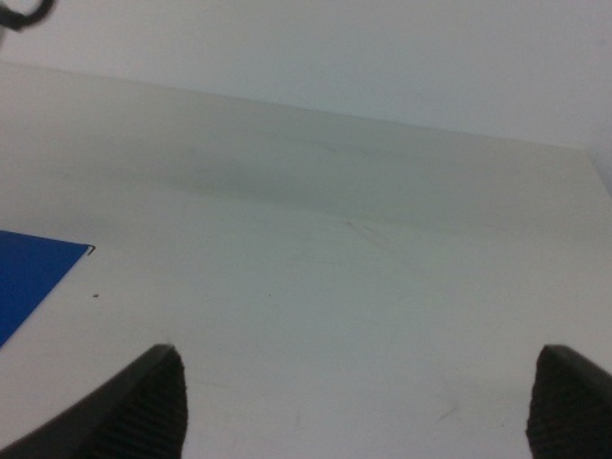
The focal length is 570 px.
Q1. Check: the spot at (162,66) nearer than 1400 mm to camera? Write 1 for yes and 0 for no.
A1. 1

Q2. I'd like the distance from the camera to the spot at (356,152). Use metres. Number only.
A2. 0.565

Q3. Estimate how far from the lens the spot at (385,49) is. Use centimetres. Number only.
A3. 58.6

